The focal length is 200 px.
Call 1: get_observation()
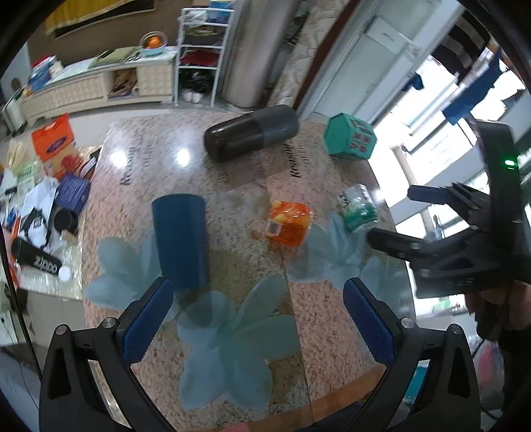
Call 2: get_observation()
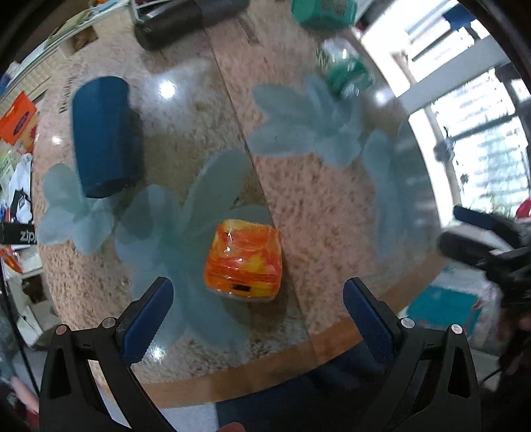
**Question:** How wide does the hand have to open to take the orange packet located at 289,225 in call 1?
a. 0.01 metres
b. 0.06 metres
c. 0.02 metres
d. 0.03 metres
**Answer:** b.

